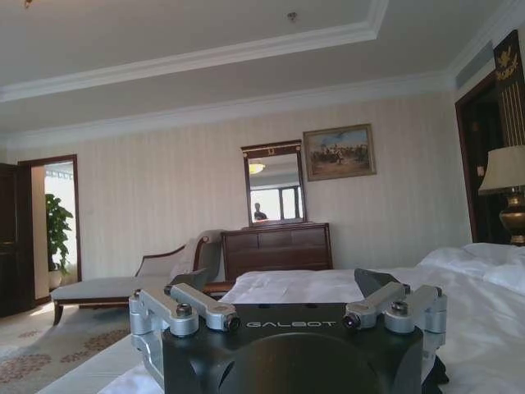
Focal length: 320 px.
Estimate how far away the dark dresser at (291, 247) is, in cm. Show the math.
Actual span ≈ 111.3 cm
Edges: (224, 256), (329, 243)
Span in the image = √((329 - 224)² + (256 - 243)²) = 106 px
Depth = focal length × actual span / span in the image = 320 × 111.3 / 106 = 336.0 cm
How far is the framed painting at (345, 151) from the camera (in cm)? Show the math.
Actual span ≈ 77.6 cm
Edges: (305, 156), (373, 148)
Span in the image = √((373 - 305)² + (156 - 148)²) = 68 px
Depth = focal length × actual span / span in the image = 320 × 77.6 / 68 = 365.2 cm
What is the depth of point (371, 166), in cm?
369.4
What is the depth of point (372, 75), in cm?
356.4
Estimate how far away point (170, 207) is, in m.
4.053
